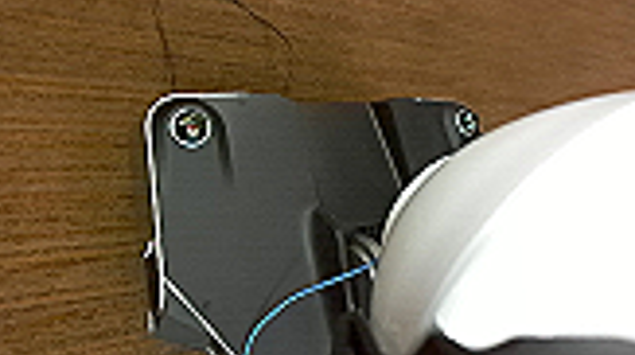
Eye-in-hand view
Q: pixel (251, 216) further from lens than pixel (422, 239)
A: Yes.
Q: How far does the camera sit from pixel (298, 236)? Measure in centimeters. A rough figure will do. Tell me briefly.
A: Depth: 50 cm.
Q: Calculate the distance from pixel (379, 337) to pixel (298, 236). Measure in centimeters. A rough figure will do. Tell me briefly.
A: ~36 cm
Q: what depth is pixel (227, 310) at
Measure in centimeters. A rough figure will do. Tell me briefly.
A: Maybe 44 cm.
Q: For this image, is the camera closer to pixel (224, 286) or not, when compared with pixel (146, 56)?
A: Yes.
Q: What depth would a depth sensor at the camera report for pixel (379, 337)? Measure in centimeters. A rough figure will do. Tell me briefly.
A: Estimated at 14 cm.
